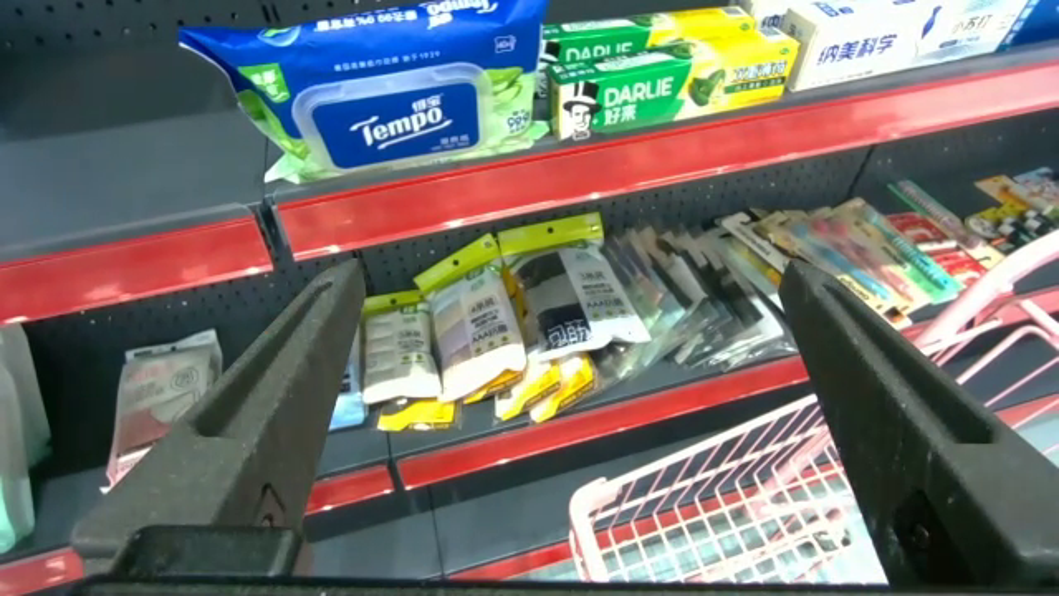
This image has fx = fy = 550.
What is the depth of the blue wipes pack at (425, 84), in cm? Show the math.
True span ≈ 16.2 cm
Edge pixels: (241, 105), (533, 72)
Span in pixels = √((533 − 241)² + (105 − 72)²) = 294 px
Distance = focal length × true span ÷ span in pixels = 550 × 16.2 ÷ 294 = 30.3 cm
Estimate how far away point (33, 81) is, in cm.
46.8
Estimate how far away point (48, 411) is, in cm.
70.5
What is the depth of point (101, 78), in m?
0.469
